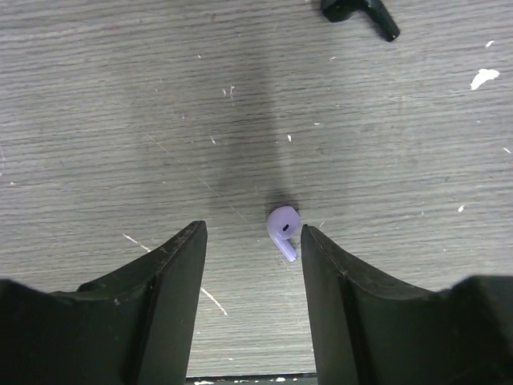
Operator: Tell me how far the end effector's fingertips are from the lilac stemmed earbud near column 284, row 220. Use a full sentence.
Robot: Distance from the claw tips to the lilac stemmed earbud near column 284, row 220 is estimated at 1.7cm.
